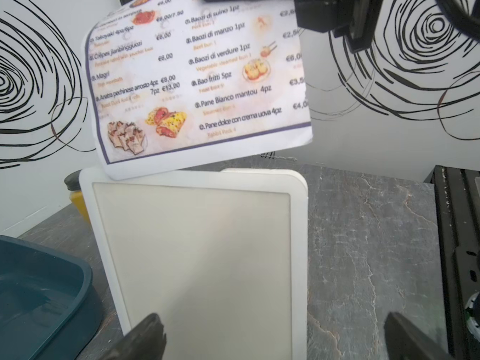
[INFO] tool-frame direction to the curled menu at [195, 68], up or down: up
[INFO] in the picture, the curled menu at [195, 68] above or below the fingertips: above
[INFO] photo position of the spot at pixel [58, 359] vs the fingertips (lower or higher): lower
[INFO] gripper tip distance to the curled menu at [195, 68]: 127 millimetres
